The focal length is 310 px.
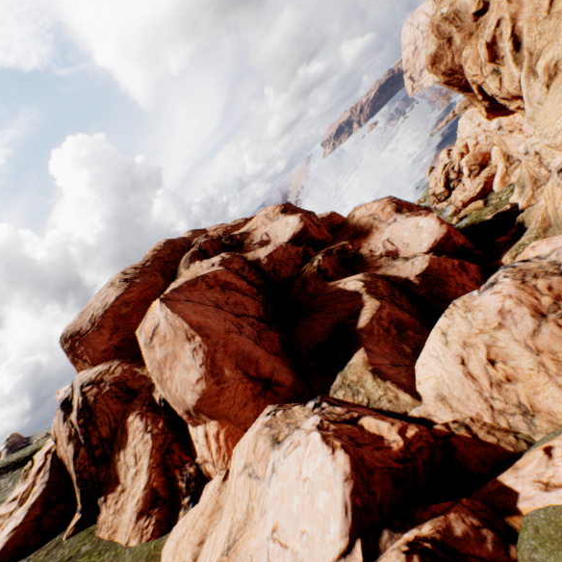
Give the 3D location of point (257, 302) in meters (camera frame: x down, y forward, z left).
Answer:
(2.25, 31.28, 2.38)

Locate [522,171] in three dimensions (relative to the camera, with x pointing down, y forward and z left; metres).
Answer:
(-13.89, 39.11, -30.79)

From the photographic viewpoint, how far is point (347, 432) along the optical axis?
36.1 ft

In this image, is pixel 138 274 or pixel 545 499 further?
pixel 138 274

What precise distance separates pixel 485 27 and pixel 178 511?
135ft

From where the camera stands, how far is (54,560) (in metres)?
23.8

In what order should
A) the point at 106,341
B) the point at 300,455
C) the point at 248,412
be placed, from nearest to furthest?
1. the point at 300,455
2. the point at 248,412
3. the point at 106,341

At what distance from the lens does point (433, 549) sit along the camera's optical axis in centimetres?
672

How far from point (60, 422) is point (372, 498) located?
3212 cm

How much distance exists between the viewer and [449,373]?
12958mm

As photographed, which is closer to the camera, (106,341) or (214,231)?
(106,341)

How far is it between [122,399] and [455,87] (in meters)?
52.7

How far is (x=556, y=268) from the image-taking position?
12.9 m

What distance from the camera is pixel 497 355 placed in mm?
12036

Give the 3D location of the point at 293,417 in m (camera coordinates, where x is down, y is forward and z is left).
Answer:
(6.15, 13.70, -0.54)

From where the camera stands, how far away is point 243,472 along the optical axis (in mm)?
13561

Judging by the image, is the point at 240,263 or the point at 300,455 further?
the point at 240,263

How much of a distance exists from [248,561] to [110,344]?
2732 cm

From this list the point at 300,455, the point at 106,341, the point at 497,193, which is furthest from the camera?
the point at 497,193

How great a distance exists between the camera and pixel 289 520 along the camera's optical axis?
31.9ft

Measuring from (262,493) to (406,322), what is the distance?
16.1 metres

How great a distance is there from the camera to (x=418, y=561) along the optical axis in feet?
21.1

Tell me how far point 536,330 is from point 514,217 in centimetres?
3380
